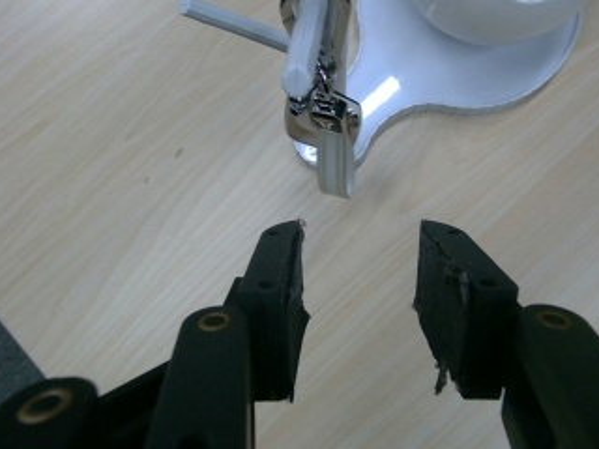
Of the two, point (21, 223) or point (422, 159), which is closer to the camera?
point (422, 159)

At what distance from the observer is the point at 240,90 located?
322mm

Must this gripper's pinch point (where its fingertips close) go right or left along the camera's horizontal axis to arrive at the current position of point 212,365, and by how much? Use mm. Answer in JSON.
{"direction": "left", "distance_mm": 30}

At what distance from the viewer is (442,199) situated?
300 mm

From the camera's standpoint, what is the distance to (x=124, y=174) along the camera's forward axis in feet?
1.065

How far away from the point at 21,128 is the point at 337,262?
0.271m

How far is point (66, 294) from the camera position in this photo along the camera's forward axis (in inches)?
12.61

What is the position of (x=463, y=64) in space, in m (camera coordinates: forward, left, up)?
(0.295, -0.123, 0.120)

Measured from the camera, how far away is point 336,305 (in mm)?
301

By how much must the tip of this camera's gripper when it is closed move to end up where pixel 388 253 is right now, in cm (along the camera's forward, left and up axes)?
(18.8, -4.9, -1.4)

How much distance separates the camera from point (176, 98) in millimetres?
326

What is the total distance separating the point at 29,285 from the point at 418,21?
358 mm

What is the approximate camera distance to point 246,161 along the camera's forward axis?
316 millimetres

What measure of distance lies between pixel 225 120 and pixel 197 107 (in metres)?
0.025

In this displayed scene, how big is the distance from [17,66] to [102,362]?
0.802ft

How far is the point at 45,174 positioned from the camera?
33.1 centimetres

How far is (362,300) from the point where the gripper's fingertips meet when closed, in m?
0.195

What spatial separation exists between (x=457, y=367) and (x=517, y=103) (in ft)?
0.952

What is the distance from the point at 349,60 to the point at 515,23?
12.1cm

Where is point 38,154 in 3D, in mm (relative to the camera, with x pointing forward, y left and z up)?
(333, 204, 55)

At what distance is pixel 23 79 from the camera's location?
340mm

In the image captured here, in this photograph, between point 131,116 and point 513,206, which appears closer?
point 513,206

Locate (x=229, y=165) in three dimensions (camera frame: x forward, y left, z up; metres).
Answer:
(0.317, 0.053, 0.045)

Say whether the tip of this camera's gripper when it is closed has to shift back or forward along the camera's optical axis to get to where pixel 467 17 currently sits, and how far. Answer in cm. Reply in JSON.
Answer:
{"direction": "forward", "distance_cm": 12.7}
